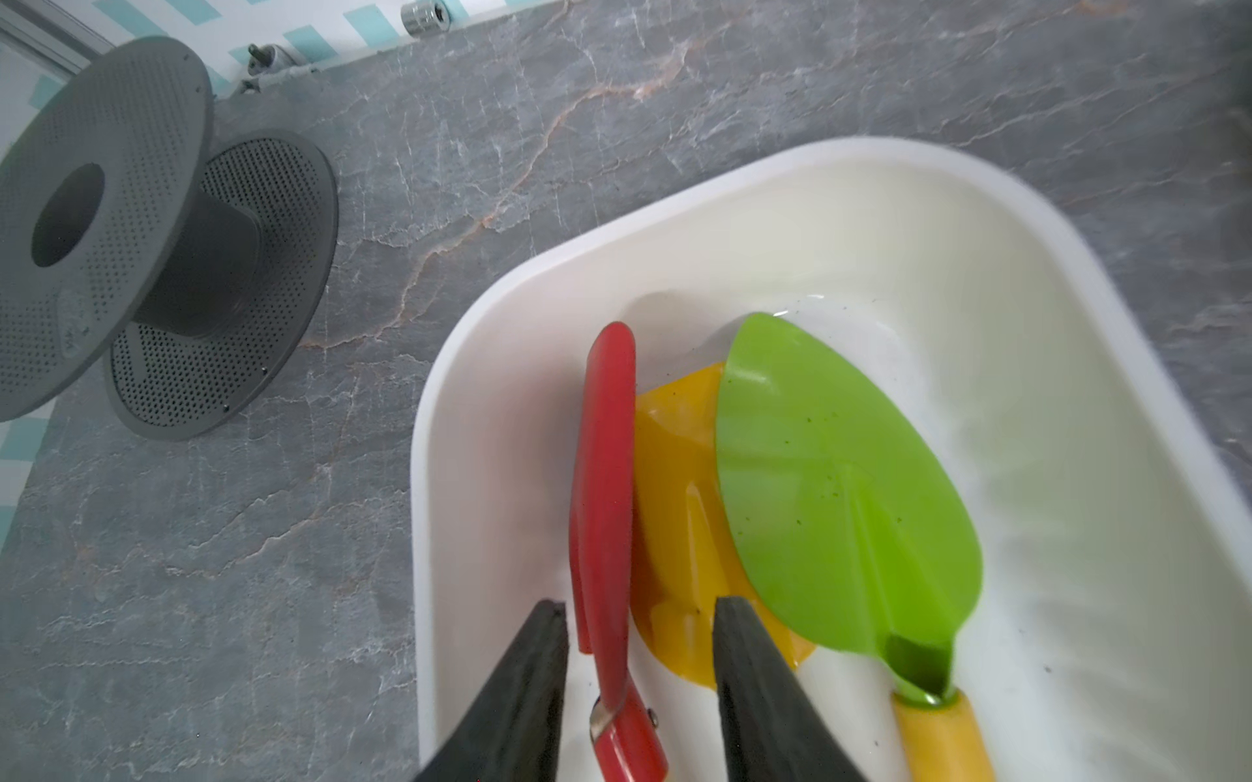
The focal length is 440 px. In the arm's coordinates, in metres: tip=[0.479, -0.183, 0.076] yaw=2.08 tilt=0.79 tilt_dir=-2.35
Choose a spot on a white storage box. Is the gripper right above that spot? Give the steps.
White storage box: at (422, 515)
Going straight down, the gripper lands at: (667, 596)
Error right in the image ≈ -0.055 m
Error up in the image ≈ 0.022 m
Image right, in the arm's axes = (cos(yaw), sin(yaw)) = (cos(2.08), sin(2.08)) = (-0.487, 0.873)
Image up, in the arm's axes = (-sin(yaw), cos(yaw)) = (-0.873, -0.487)
Move = error right * image right + error up * image up = -0.055 * (-0.487, 0.873) + 0.022 * (-0.873, -0.487) = (0.008, -0.059) m
Target = tip + move = (0.479, -0.183) + (0.008, -0.059) = (0.487, -0.242) m
Length of the move = sqrt(0.008^2 + (-0.059)^2) = 0.060 m
Lined up (within 0.02 m)? 0.060 >= 0.02, so no
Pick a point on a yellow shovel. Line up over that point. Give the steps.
Yellow shovel: at (678, 489)
Going straight down, the gripper lands at: (667, 596)
Error right in the image ≈ 0.004 m
Error up in the image ≈ 0.029 m
Image right, in the arm's axes = (cos(yaw), sin(yaw)) = (cos(2.08), sin(2.08)) = (-0.487, 0.873)
Image up, in the arm's axes = (-sin(yaw), cos(yaw)) = (-0.873, -0.487)
Move = error right * image right + error up * image up = 0.004 * (-0.487, 0.873) + 0.029 * (-0.873, -0.487) = (-0.027, -0.011) m
Target = tip + move = (0.479, -0.183) + (-0.027, -0.011) = (0.452, -0.194) m
Length of the move = sqrt((-0.027)^2 + (-0.011)^2) = 0.029 m
Lined up to begin with (within 0.02 m)? 0.029 >= 0.02, so no
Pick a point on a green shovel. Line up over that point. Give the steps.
Green shovel: at (832, 489)
Going straight down, the gripper lands at: (667, 596)
Error right in the image ≈ 0.048 m
Error up in the image ≈ 0.028 m
Image right, in the arm's axes = (cos(yaw), sin(yaw)) = (cos(2.08), sin(2.08)) = (-0.487, 0.873)
Image up, in the arm's axes = (-sin(yaw), cos(yaw)) = (-0.873, -0.487)
Move = error right * image right + error up * image up = 0.048 * (-0.487, 0.873) + 0.028 * (-0.873, -0.487) = (-0.048, 0.028) m
Target = tip + move = (0.479, -0.183) + (-0.048, 0.028) = (0.431, -0.155) m
Length of the move = sqrt((-0.048)^2 + 0.028^2) = 0.056 m
Lined up to begin with (within 0.02 m)? 0.056 >= 0.02, so no
